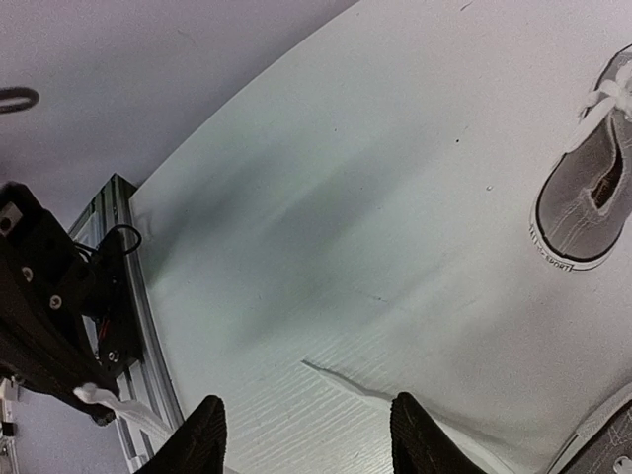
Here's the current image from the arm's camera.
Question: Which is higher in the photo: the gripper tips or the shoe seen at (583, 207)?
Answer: the shoe seen at (583, 207)

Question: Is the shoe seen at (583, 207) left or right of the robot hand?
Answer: right

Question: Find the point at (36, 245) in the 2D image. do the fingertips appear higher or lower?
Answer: lower

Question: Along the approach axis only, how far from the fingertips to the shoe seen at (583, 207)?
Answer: 2.5 in

